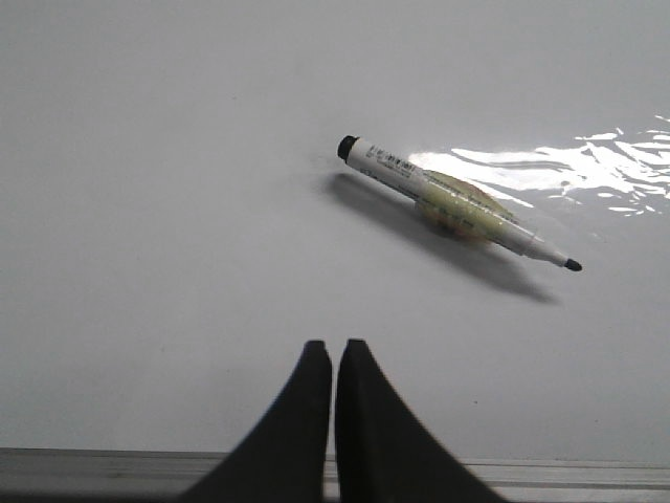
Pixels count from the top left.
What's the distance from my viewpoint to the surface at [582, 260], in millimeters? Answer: 266 mm
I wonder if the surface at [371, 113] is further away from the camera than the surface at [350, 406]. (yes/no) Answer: yes
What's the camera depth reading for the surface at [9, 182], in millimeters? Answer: 284 mm
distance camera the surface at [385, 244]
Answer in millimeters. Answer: 272 mm
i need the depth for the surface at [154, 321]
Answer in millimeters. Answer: 256 mm
